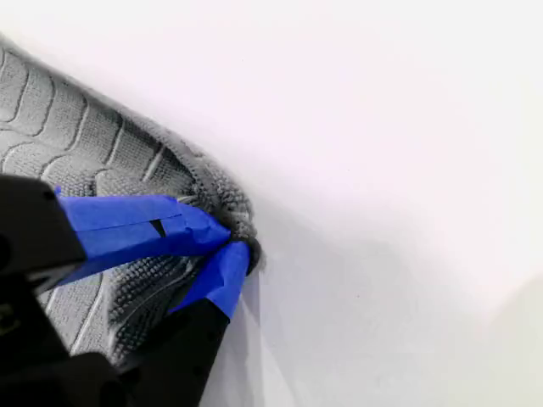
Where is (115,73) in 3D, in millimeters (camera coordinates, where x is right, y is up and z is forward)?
(-64, 52, 156)

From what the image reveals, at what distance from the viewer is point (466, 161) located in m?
0.128

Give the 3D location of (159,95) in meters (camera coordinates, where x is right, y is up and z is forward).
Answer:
(-0.046, 0.043, 0.153)

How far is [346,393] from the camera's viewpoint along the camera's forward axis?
0.139 m

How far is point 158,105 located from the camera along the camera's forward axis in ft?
0.504

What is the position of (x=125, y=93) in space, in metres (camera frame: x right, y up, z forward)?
(-0.060, 0.044, 0.155)

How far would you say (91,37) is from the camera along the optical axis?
157 mm

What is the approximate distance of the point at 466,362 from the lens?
129 millimetres

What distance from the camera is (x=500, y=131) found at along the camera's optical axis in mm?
125

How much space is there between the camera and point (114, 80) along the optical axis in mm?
156

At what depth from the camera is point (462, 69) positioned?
127 mm

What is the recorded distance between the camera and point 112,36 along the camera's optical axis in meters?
0.155
